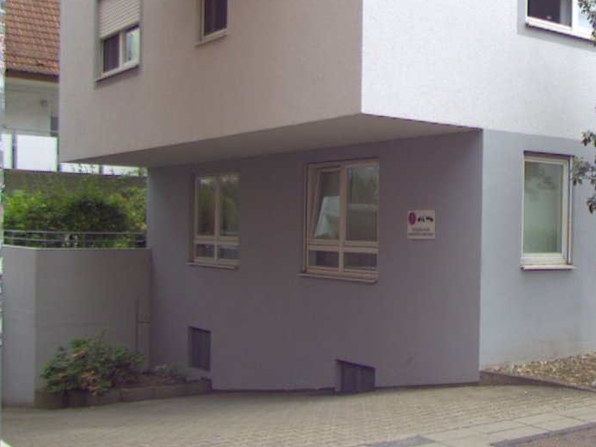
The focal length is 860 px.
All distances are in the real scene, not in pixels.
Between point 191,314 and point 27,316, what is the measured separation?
130 inches

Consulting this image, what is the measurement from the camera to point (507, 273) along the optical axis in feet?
32.8

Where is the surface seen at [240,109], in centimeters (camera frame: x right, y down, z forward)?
(-69, -138, 1111)

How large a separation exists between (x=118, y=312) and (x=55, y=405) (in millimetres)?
2418

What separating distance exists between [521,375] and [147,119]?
7.18 metres

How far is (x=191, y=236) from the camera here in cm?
1662

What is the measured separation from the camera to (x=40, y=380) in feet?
55.6

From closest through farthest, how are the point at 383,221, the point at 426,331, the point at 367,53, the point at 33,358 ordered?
the point at 367,53 → the point at 426,331 → the point at 383,221 → the point at 33,358

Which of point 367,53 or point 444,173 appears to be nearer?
point 367,53

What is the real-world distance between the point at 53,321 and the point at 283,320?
5.60 metres

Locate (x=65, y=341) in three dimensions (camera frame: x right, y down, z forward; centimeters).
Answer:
(-437, 219, 1724)

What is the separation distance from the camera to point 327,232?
13.4m

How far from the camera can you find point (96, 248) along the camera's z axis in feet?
57.5

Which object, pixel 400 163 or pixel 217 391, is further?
pixel 217 391

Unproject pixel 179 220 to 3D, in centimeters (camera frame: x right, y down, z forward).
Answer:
(-220, -6, 1700)

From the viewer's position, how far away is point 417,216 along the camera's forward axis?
429 inches

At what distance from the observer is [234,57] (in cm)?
1130

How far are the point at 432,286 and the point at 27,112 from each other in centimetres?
2048

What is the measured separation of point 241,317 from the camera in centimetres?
1484

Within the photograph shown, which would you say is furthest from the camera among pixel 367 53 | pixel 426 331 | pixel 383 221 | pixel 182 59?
pixel 182 59

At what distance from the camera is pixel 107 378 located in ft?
50.2

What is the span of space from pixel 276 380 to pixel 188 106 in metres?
4.37

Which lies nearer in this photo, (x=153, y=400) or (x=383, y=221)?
(x=383, y=221)
